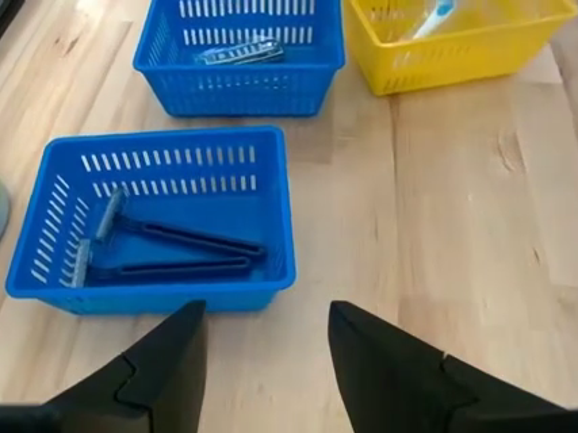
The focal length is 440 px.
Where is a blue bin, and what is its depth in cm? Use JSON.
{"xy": [167, 215], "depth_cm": 31.2}
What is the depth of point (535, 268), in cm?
27.4
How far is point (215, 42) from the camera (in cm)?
39.9
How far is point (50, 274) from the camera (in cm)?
26.2
